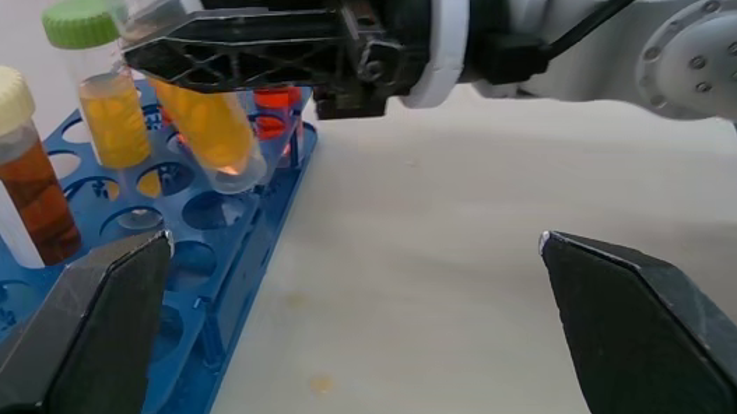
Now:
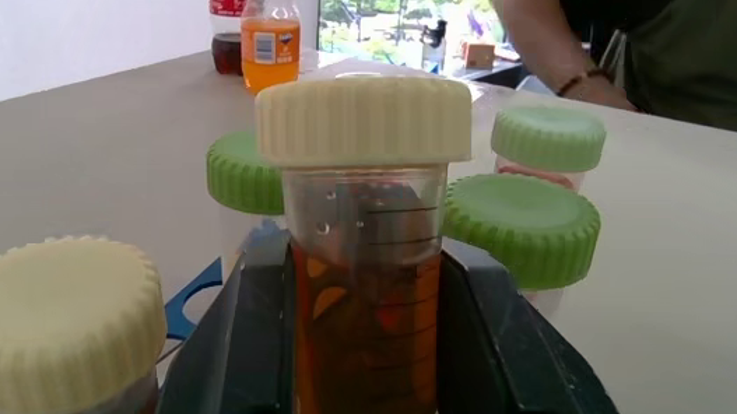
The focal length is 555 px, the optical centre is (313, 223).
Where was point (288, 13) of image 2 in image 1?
out of view
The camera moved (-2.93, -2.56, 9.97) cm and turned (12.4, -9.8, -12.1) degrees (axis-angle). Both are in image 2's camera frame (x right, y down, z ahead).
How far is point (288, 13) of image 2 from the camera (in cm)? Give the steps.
Match in image 1: out of view, so can't triangulate
Depth by eye ≈ 60.1 cm
